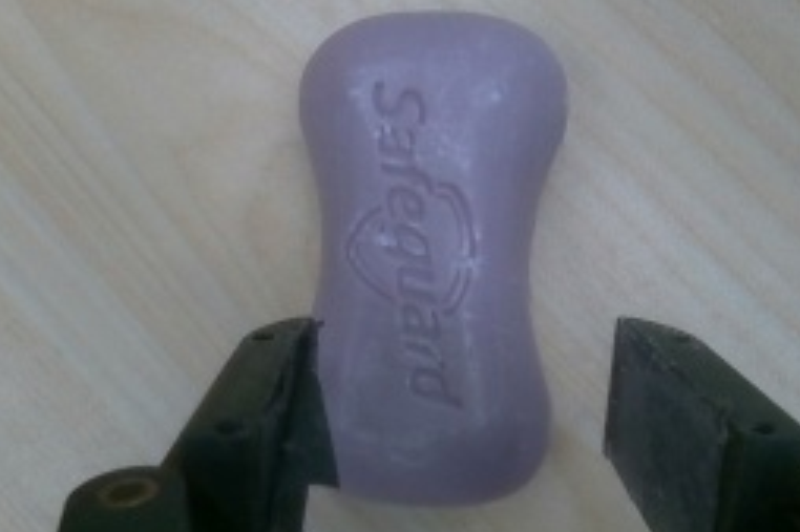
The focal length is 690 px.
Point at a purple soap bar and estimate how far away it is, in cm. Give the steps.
Pixel: (433, 86)
Opposite edges: (433, 14), (433, 502)
Apparent size = 502 - 14 = 488 px
Real size ≈ 9.2 cm
Depth = focal length · real size / apparent size = 690 · 9.2 / 488 = 13.0 cm
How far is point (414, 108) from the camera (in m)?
0.123
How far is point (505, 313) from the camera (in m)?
0.125
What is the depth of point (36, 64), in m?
0.160
